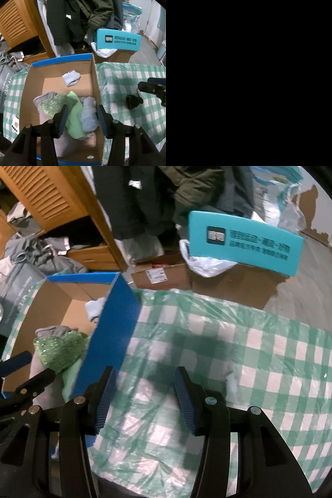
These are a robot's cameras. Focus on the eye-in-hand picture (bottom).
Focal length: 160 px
**Distance of the green checked tablecloth at x=253, y=369 from camera < 0.2 m?
1: Yes
2: No**
2: No

**Please tell me the depth of pixel x=76, y=218 as seen from the camera.
1: 0.334 m
2: 0.492 m**
2: 0.492 m

**What's the camera's distance to pixel x=147, y=445?
1: 0.120 m
2: 0.216 m**
2: 0.216 m

**Pixel x=172, y=345 or pixel x=54, y=225, which one's closer?
1: pixel x=54, y=225
2: pixel x=172, y=345**
2: pixel x=172, y=345

**Which is at a greater distance from the camera, pixel x=10, y=350 or pixel x=106, y=349?
1: pixel x=106, y=349
2: pixel x=10, y=350**
2: pixel x=10, y=350

**So how far away from us is pixel x=148, y=203 in this picture?
1: 0.079 m
2: 0.775 m
3: 0.169 m
4: 0.362 m**
4: 0.362 m

**Please compute the straight-line distance between pixel x=148, y=203 and pixel x=147, y=445.
1: 0.415 m
2: 0.604 m
3: 0.879 m
4: 1.278 m**
2: 0.604 m

**So how far is the green checked tablecloth at x=253, y=369 from pixel x=10, y=350?
1: 0.732 m
2: 0.339 m
3: 0.498 m
4: 1.075 m**
1: 0.732 m

